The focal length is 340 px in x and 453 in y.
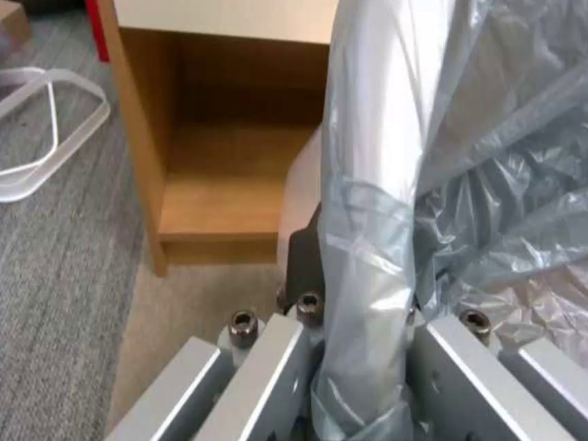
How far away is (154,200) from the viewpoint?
0.442 meters

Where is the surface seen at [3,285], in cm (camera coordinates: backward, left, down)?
(-46.5, 39.1, 6.6)

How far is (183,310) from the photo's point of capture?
0.472 m

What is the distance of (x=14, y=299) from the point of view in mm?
457

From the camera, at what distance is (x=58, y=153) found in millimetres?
590

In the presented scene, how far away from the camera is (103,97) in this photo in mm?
684

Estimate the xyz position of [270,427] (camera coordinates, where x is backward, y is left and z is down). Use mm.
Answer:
(-78, 5, 36)

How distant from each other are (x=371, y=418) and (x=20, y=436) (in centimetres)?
44.9

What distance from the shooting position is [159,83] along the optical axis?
0.452 meters

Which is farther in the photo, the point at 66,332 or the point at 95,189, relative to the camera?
the point at 95,189

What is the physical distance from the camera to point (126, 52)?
326mm

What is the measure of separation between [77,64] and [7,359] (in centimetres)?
53.0

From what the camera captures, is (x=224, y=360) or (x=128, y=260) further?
(x=128, y=260)

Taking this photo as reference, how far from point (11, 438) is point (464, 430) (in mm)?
475

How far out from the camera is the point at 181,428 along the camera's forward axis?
7.5 centimetres

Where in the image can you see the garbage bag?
(374,243)

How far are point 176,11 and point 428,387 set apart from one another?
0.976ft

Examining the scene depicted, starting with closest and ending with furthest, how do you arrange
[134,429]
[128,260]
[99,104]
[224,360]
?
1. [134,429]
2. [224,360]
3. [128,260]
4. [99,104]
